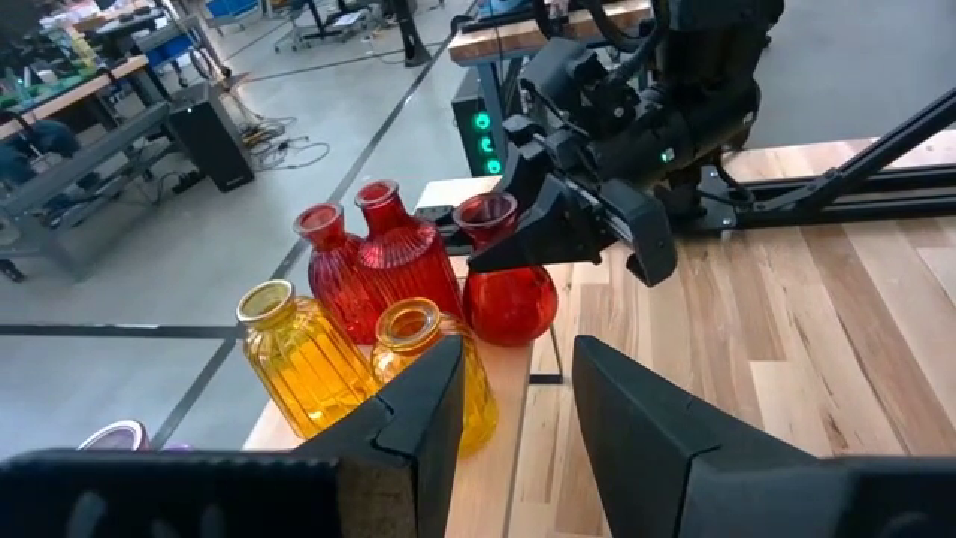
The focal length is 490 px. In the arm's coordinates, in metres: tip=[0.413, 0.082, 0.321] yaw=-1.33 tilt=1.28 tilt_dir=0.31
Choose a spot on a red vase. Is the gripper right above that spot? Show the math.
Red vase: pixel (510, 305)
Spot straight below the gripper: below the picture
Gap right in the picture ~ -0.025 m
Gap up in the picture ~ 0.172 m
Picture right, in the arm's axes = (cos(yaw), sin(yaw)) = (cos(-1.33), sin(-1.33)) = (0.238, -0.971)
Picture up, in the arm's axes = (-sin(yaw), cos(yaw)) = (0.971, 0.238)
Move = gap right * picture right + gap up * picture up = -0.025 * (0.238, -0.971) + 0.172 * (0.971, 0.238) = (0.161, 0.065) m
Goal = tip + move = (0.413, 0.082) + (0.161, 0.065) = (0.574, 0.147) m
Length of the move = sqrt(0.161**2 + 0.065**2) = 0.174 m
Lined up (within 0.02 m)? 0.174 >= 0.02, so no
